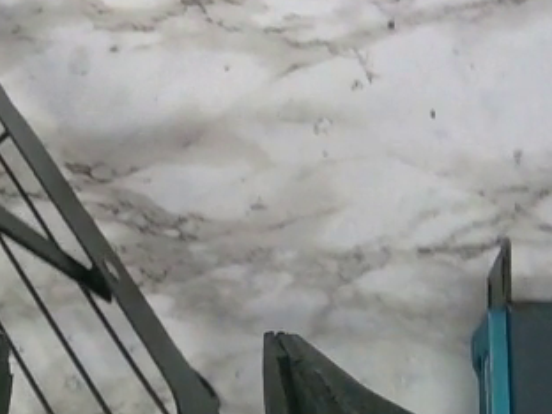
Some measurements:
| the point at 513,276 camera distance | 254 mm |
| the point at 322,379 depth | 113 mm |
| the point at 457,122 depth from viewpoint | 279 mm |
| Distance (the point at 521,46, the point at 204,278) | 150 mm |
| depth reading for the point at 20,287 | 279 mm |
